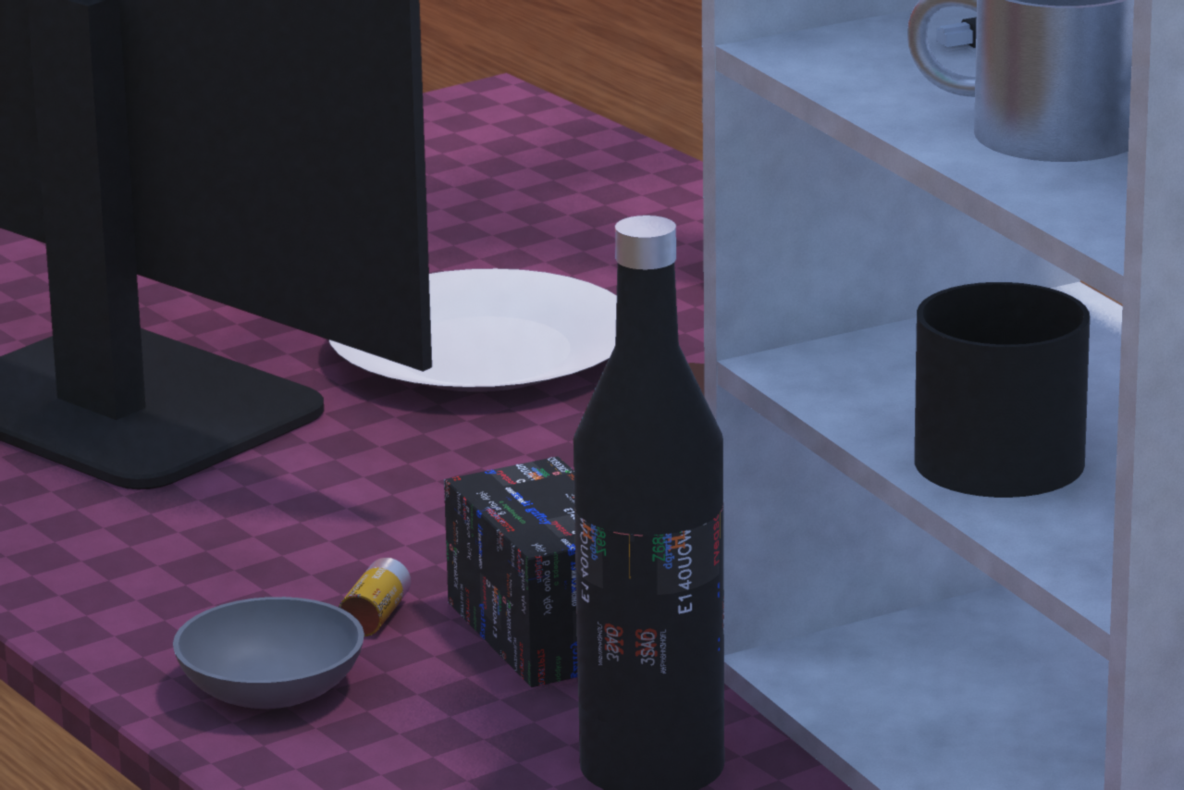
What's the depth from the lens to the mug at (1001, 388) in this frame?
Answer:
~195 centimeters
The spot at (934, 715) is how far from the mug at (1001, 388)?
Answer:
~26 centimeters
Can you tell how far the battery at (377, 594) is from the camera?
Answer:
~226 centimeters
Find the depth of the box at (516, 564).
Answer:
~219 centimeters
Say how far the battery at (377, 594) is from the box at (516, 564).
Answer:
~11 centimeters
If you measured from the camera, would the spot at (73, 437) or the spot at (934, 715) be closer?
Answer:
the spot at (934, 715)
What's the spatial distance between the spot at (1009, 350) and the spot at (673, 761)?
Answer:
~30 centimeters
